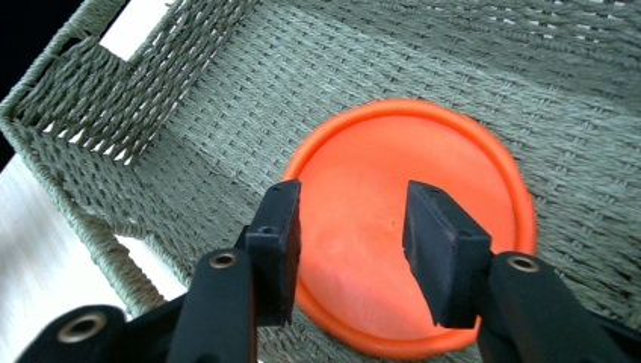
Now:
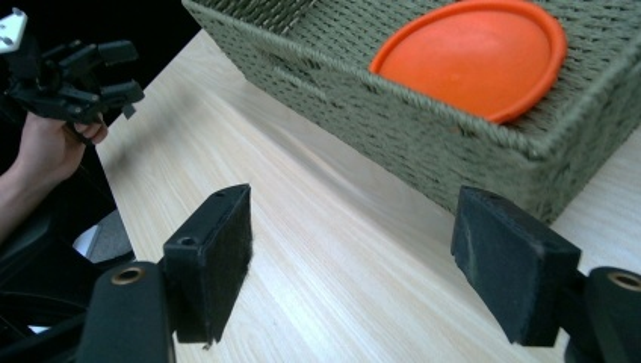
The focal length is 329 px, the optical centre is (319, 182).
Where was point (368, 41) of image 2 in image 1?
[279, 139]
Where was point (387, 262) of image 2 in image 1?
out of view
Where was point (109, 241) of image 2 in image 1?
hidden
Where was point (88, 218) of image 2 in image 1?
out of view
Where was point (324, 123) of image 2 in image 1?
hidden
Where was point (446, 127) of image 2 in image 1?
moved
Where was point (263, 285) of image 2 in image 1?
out of view
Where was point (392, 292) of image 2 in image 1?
out of view
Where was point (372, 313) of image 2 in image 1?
out of view
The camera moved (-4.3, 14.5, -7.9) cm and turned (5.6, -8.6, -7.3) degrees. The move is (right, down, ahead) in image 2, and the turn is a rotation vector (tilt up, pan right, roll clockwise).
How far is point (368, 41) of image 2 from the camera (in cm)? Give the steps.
Same point in image 1: (279, 139)
Lens distortion: small
Corrected for the turn = (279, 139) rotated by (-5.6, 8.6, 7.3) degrees = (332, 170)
Disparity in y = 170 − 41 = 129 px
Pixels from centre = 170 − 182 = -12 px
Depth = (focal length × move down − pixels from centre × move ahead) / disparity = (329 × 14.5 − (-12) × (-7.9)) / 129 = (4770.5 − 94.8) / 129 = 4675.7 / 129 = 36.2 cm
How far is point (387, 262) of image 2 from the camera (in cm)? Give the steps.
Same point in image 1: out of view, so can't triangulate
Depth ≈ 24.3 cm
